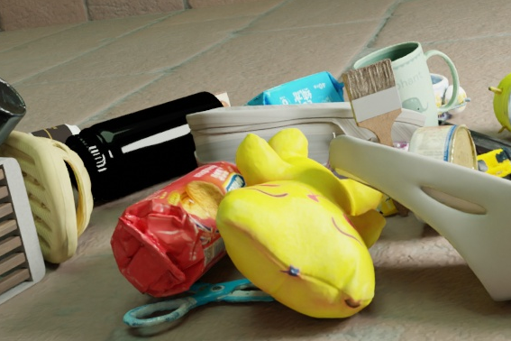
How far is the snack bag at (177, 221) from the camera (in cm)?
68.2
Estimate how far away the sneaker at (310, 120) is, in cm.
82.0
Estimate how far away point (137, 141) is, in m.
0.906
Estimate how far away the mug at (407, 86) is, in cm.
95.9
